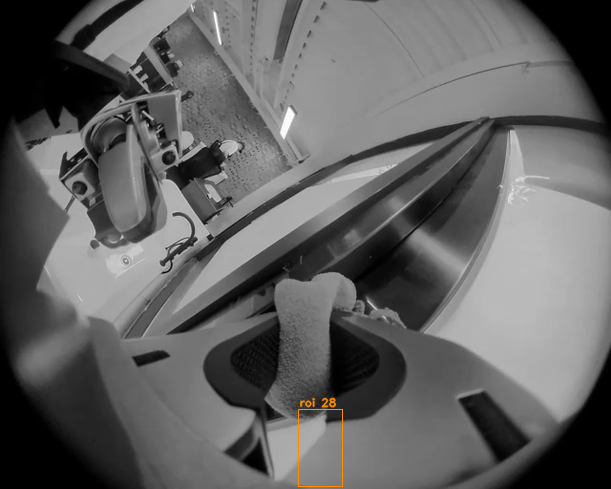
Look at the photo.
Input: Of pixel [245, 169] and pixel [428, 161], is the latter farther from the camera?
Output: Nope
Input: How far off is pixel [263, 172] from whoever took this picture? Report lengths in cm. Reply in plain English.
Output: Measured from the camera, pixel [263, 172] is 300.0cm away.
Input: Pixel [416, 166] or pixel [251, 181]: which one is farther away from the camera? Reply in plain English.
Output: In this photo, of pixel [416, 166] and pixel [251, 181], the more distant one is pixel [251, 181].
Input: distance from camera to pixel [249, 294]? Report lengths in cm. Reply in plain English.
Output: Pixel [249, 294] is at a depth of 15.1cm.
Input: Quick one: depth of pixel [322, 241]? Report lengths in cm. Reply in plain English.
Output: The depth of pixel [322, 241] is 16.1cm.
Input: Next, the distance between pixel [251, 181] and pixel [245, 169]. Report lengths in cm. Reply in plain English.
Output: A string stretched from pixel [251, 181] to pixel [245, 169] would measure 30.8cm.
